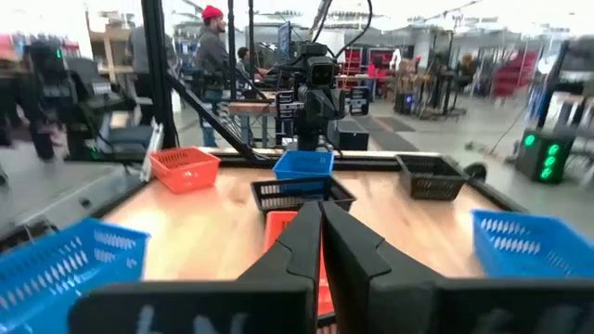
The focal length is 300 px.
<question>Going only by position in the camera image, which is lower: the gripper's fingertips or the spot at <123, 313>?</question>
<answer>the spot at <123, 313></answer>
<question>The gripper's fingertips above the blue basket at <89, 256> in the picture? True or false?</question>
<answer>true</answer>
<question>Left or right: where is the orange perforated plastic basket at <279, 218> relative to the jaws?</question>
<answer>left</answer>
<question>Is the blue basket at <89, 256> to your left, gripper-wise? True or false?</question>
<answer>true</answer>
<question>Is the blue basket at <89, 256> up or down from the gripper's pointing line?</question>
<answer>down</answer>
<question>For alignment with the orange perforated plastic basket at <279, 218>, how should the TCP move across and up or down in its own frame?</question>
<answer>left 34mm, down 160mm</answer>
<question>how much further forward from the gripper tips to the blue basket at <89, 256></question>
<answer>about 229mm</answer>
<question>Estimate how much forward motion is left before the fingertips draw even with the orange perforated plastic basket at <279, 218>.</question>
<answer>about 270mm</answer>
